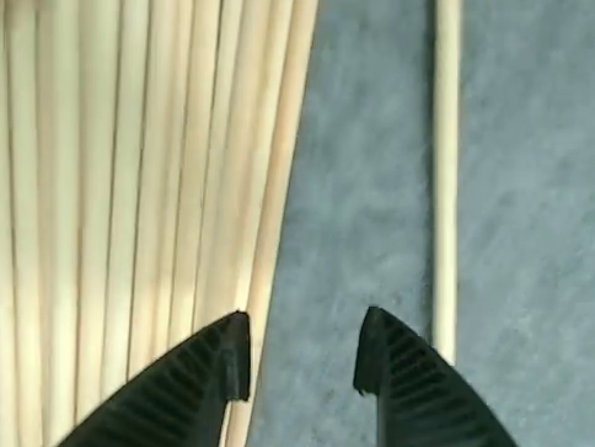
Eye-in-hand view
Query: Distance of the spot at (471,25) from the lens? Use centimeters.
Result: 14.9 centimeters
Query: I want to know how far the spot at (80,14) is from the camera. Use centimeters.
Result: 13.6 centimeters
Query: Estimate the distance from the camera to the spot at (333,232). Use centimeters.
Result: 15.3 centimeters
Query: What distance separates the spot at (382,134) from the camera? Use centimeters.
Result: 15.1 centimeters
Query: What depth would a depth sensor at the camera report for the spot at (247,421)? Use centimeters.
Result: 15.4 centimeters
